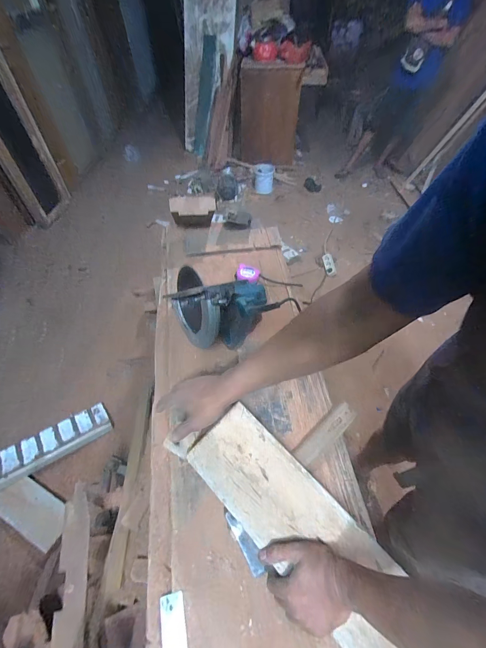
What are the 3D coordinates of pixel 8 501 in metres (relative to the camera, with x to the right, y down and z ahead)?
(-0.974, 0.736, 1.233)

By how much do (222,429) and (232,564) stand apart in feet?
0.74

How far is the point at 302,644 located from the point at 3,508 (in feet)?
4.39

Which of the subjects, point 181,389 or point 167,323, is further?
point 167,323

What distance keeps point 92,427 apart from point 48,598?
0.73 m

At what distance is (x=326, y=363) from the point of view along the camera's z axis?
41.1 centimetres

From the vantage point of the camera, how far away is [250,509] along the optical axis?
49.9 cm

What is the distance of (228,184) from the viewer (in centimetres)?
253.5

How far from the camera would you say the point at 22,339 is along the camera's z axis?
1.64 metres

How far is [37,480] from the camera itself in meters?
1.29

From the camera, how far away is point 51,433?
1.36 meters

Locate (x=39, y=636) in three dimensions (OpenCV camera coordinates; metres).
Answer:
(-0.476, 0.729, 0.693)

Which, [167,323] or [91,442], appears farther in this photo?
[91,442]

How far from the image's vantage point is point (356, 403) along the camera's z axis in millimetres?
1409

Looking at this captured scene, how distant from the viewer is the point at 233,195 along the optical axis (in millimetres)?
2592

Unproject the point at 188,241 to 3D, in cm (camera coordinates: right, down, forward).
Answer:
(-19.1, -29.2, 104.7)

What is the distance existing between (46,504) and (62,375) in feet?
2.00

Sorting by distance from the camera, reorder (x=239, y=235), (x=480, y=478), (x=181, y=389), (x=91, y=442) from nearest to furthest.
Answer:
(x=480, y=478), (x=181, y=389), (x=239, y=235), (x=91, y=442)

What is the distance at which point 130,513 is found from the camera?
77.6 cm

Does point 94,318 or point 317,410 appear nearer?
point 317,410

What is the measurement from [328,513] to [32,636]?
2.541 feet

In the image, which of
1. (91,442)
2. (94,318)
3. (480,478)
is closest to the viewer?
(480,478)

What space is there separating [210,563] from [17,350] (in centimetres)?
162.0
